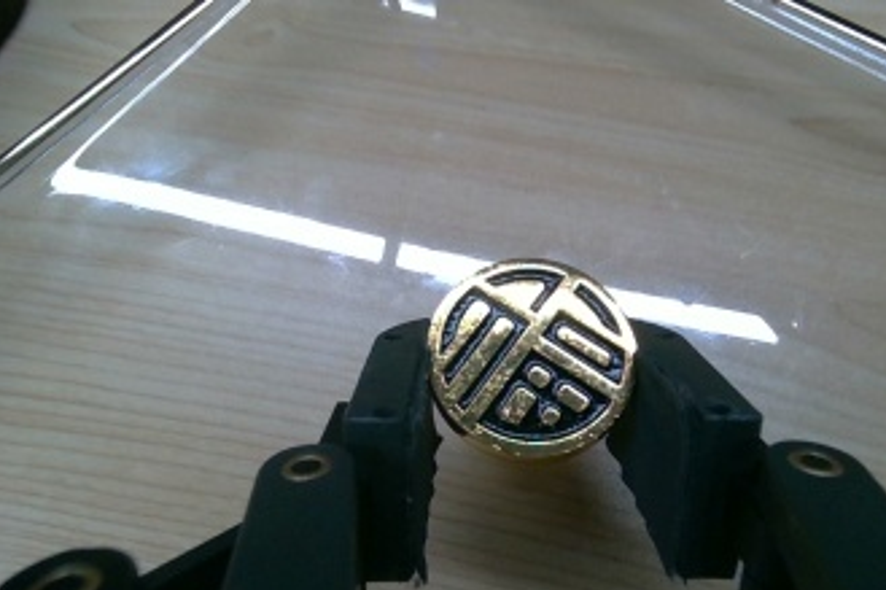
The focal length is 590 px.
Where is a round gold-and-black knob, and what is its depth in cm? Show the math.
Location: (531, 359)
Opposite edges: (429, 358), (634, 358)
Size in pixels = 634 − 429 = 205 px
True size ≈ 3.2 cm
Distance from the camera = focal length × true size ÷ size in pixels = 590 × 3.2 ÷ 205 = 9.2 cm
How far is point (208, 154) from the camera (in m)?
0.163
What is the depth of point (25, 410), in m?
0.133
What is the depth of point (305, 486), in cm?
6.4
